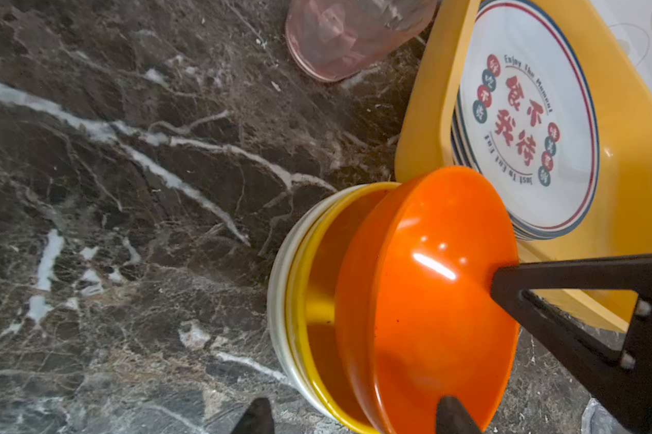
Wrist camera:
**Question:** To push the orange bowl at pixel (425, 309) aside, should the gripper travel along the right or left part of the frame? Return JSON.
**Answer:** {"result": "right"}

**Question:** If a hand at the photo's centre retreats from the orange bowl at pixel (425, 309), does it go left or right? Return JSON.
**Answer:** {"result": "left"}

